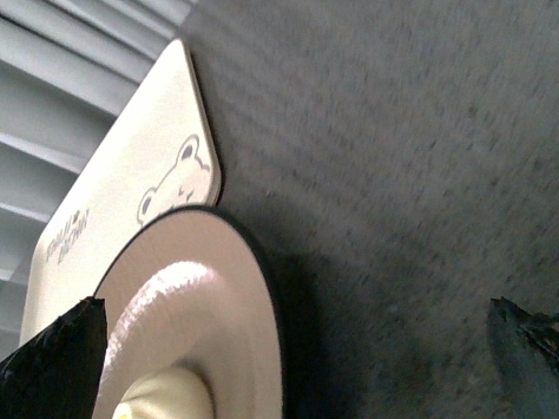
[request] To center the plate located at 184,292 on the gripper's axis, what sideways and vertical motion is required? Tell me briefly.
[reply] Move 0.044 meters to the left and 0.108 meters down.
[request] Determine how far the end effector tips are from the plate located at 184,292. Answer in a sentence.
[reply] Measured at the fingertips, my distance to the plate located at 184,292 is 0.178 meters.
